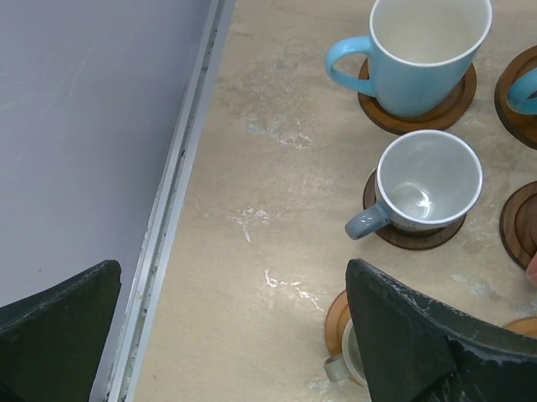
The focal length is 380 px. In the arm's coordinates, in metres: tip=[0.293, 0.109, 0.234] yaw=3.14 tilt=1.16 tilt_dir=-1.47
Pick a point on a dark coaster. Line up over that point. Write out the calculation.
Dark coaster: at (533, 131)
Going straight down, the gripper lands at: (295, 302)
Gap right in the image ≈ 0.221 m
Gap up in the image ≈ 0.143 m
Image right, in the arm's axes = (cos(yaw), sin(yaw)) = (cos(3.14), sin(3.14)) = (-1.000, 0.002)
Image up, in the arm's axes = (-sin(yaw), cos(yaw)) = (-0.002, -1.000)
Move = gap right * image right + gap up * image up = 0.221 * (-1.000, 0.002) + 0.143 * (-0.002, -1.000) = (-0.221, -0.143) m
New position = tip + move = (0.293, 0.109) + (-0.221, -0.143) = (0.072, -0.034) m
Distance to move = sqrt((-0.221)^2 + (-0.143)^2) = 0.263 m
Lined up before the move (within 0.02 m)? 0.263 >= 0.02, so no
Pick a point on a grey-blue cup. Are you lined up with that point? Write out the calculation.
Grey-blue cup: at (429, 171)
Going straight down, the gripper lands at: (295, 302)
Gap right in the image ≈ 0.121 m
Gap up in the image ≈ 0.099 m
Image right, in the arm's axes = (cos(yaw), sin(yaw)) = (cos(3.14), sin(3.14)) = (-1.000, 0.002)
Image up, in the arm's axes = (-sin(yaw), cos(yaw)) = (-0.002, -1.000)
Move = gap right * image right + gap up * image up = 0.121 * (-1.000, 0.002) + 0.099 * (-0.002, -1.000) = (-0.121, -0.099) m
New position = tip + move = (0.293, 0.109) + (-0.121, -0.099) = (0.172, 0.010) m
Distance to move = sqrt((-0.121)^2 + (-0.099)^2) = 0.156 m
Lined up (within 0.02 m)? 0.156 >= 0.02, so no
